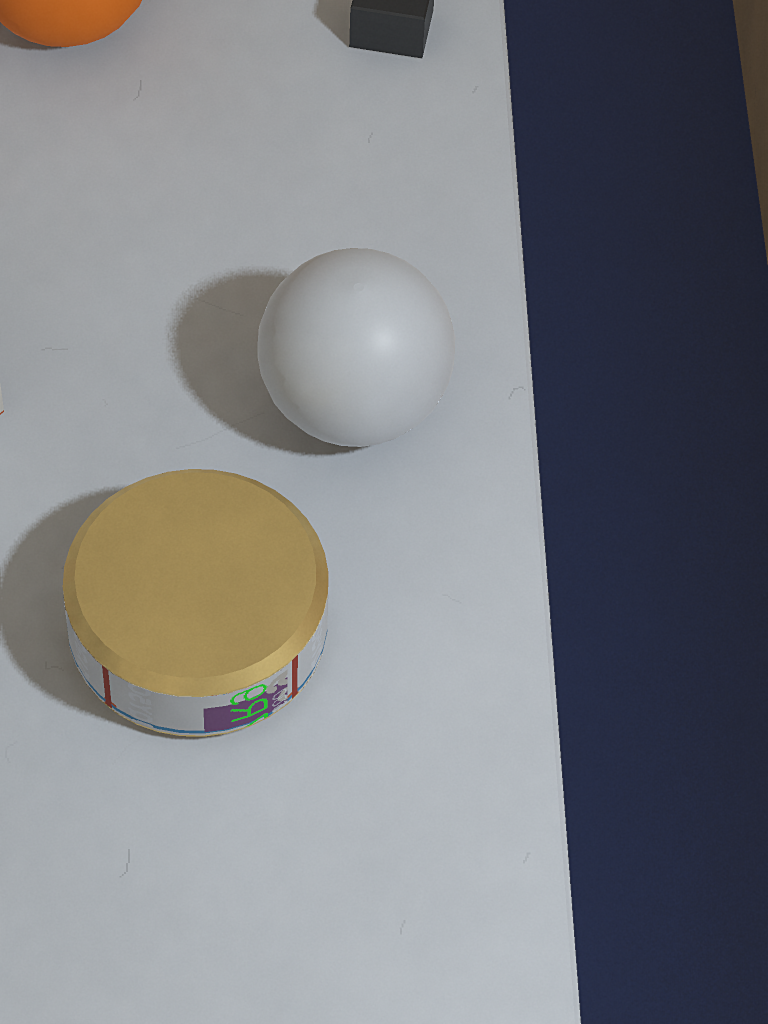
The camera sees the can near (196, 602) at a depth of 92 centimeters.
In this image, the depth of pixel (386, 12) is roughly 107 centimeters.
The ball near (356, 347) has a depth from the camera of 94 centimeters.
